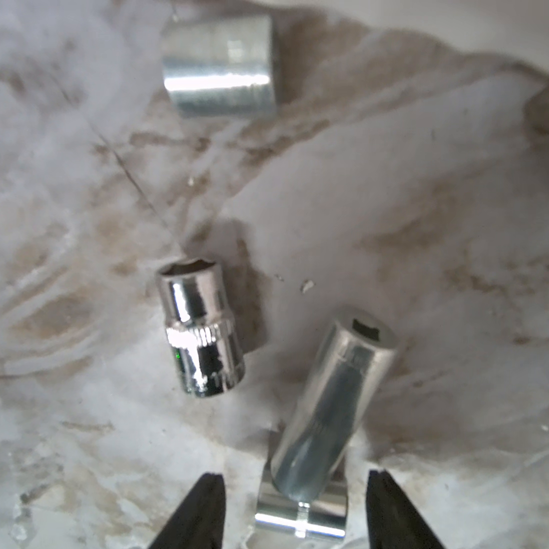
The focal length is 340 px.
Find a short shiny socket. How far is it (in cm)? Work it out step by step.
Position in the image: (201, 331)
Edges: (166, 335), (233, 320)
Size in the image = √((233 - 166)² + (335 - 320)²) = 69 px
Actual size ≈ 1.6 cm
Depth = focal length × actual size / size in the image = 340 × 1.6 / 69 = 7.9 cm
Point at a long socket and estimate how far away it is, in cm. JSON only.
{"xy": [336, 394], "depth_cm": 7.9}
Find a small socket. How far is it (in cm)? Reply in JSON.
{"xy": [299, 511], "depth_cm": 9.6}
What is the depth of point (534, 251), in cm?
7.8
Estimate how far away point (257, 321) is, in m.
0.091
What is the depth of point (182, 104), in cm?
6.5
